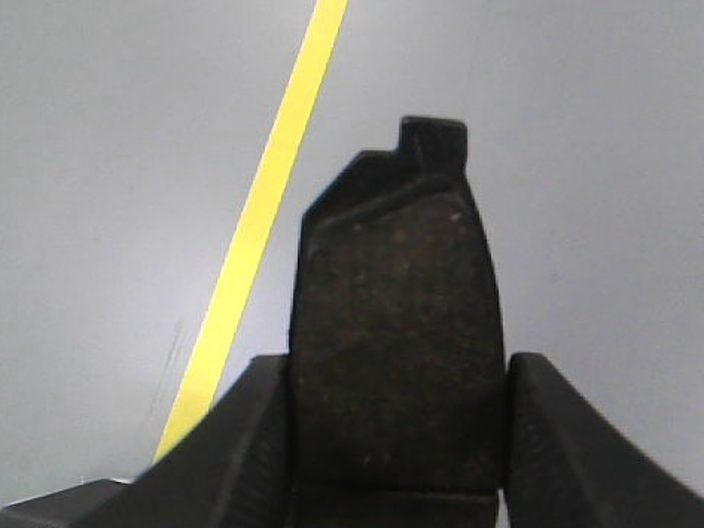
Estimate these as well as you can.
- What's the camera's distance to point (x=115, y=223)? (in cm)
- Looking through the camera, point (x=115, y=223) is about 102 cm away.
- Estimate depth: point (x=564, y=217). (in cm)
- The distance between the lens and point (x=564, y=217) is 101 cm.
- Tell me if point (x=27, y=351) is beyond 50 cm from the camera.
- Yes.
